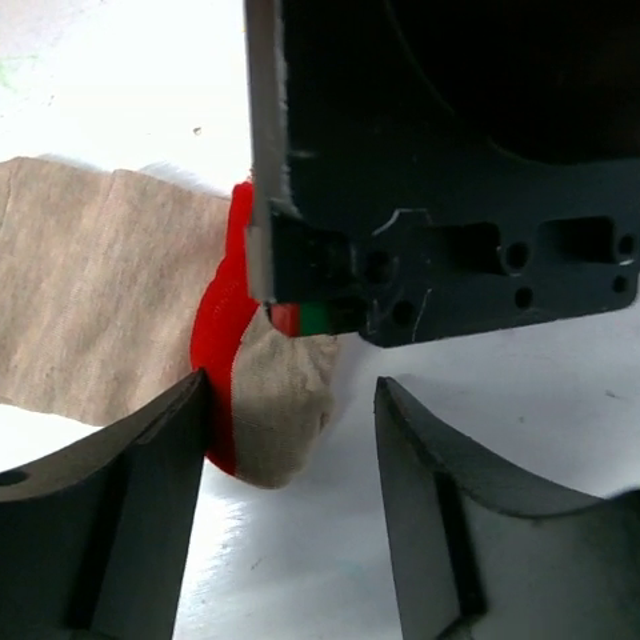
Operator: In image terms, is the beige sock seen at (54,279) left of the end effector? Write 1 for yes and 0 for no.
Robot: 1
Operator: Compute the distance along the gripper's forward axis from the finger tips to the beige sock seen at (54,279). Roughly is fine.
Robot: 4 centimetres
